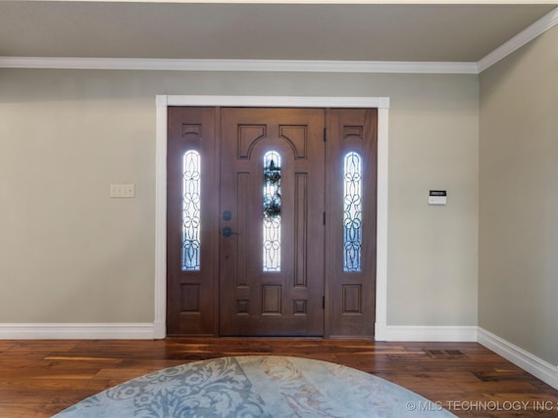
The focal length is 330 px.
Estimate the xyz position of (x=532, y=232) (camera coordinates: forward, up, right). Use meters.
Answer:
(2.43, -0.17, 1.81)

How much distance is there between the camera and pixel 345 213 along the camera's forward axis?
9.95ft

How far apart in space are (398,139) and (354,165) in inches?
17.8

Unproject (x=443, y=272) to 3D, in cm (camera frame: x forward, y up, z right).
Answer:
(302, -57, 147)

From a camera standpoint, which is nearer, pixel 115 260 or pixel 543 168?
pixel 543 168

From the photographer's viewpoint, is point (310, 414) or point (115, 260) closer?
point (310, 414)

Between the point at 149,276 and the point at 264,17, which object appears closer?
the point at 264,17

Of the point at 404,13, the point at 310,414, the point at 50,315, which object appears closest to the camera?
the point at 310,414

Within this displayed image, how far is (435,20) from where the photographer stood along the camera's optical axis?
231 centimetres

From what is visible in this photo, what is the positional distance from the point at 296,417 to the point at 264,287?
1.28 m

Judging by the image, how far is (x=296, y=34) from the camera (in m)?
2.46

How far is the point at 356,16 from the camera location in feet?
7.36

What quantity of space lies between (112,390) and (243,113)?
7.64ft

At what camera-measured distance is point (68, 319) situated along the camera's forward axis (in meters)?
2.91

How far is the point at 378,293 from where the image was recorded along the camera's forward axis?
3.01m

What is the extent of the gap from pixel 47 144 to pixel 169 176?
43.0 inches

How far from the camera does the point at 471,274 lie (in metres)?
3.02

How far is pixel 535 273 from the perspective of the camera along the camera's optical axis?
2395mm

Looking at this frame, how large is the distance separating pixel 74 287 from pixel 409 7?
11.1 feet

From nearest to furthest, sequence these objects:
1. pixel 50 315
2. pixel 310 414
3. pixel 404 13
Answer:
pixel 310 414
pixel 404 13
pixel 50 315

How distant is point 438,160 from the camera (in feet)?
9.89

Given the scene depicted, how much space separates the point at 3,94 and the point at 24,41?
0.62 meters

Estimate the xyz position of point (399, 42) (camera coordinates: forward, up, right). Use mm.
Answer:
(2605, 1289, 931)
